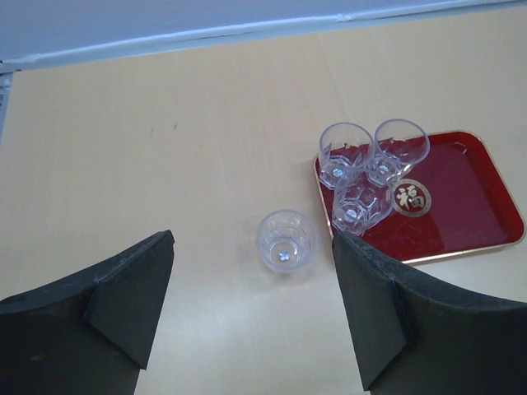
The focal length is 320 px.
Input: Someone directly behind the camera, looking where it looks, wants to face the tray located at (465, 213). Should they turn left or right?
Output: right
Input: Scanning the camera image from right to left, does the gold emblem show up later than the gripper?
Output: no
